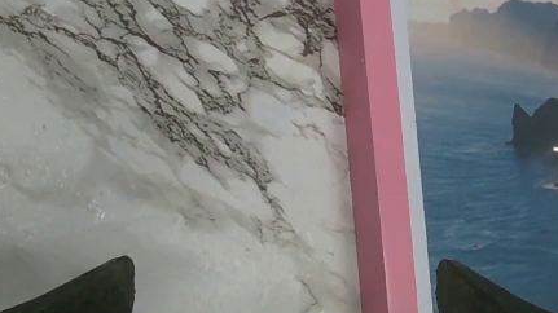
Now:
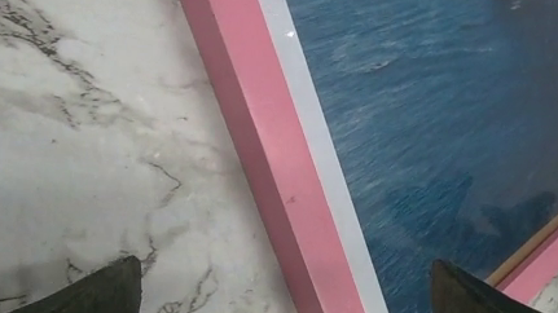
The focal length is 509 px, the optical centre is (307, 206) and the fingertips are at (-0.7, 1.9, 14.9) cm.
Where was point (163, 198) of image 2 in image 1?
[303, 310]
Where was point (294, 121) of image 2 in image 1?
[412, 275]
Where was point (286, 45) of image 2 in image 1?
[417, 211]
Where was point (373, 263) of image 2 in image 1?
out of view
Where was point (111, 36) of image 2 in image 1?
[301, 186]
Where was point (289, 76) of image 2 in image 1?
[412, 240]
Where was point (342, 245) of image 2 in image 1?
out of view
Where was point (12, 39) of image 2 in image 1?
[244, 175]
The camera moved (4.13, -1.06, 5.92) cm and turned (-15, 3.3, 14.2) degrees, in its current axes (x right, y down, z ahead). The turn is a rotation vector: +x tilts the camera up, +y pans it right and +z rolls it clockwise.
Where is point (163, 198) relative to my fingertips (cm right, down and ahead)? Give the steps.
Match in image 1: (303, 310)
Lens distortion: small
Corrected for the turn = (303, 310) rotated by (15, -3.3, -14.2) degrees = (283, 178)
Disparity in x = 283 - 163 = 120 px
Pixels from centre = 283 - 307 = -24 px
Depth = (focal length × move right - pixels from centre × move ahead) / disparity = (509 × 4.13 - (-24) × 5.92) / 120 = (2102.17 - (-142.08)) / 120 = 2244.25 / 120 = 18.7 cm
Right of the camera = (x - centre x) × depth / focal length = (163 - 307) × 18.7 / 509 = -5.3 cm
Down from the camera = (y - centre y) × depth / focal length = (198 - 206) × 18.7 / 509 = -0.3 cm
From the fingertips = (right, down, depth) - fingertips = (-5.3, -0.3, 18.7) - (-0.7, 1.9, 14.9) = (-4.6, -2.2, 3.8) cm
Between the fingers? no
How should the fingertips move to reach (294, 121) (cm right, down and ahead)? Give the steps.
Match in image 1: (412, 275)
Lens distortion: small
Corrected for the turn = (412, 275) rotated by (15, -3.3, -14.2) degrees = (379, 118)
Disparity in x = 379 - 294 = 85 px
Pixels from centre = 379 - 307 = 72 px
Depth = (focal length × move right - pixels from centre × move ahead) / disparity = (509 × 4.13 - 72 × 5.92) / 85 = (2102.17 - 426.24) / 85 = 1675.93 / 85 = 19.7 cm
Right of the camera = (x - centre x) × depth / focal length = (294 - 307) × 19.7 / 509 = -0.5 cm
Down from the camera = (y - centre y) × depth / focal length = (121 - 206) × 19.7 / 509 = -3.3 cm
From the fingertips = (right, down, depth) - fingertips = (-0.5, -3.3, 19.7) - (-0.7, 1.9, 14.9) = (0.2, -5.2, 4.8) cm
Between the fingers? no
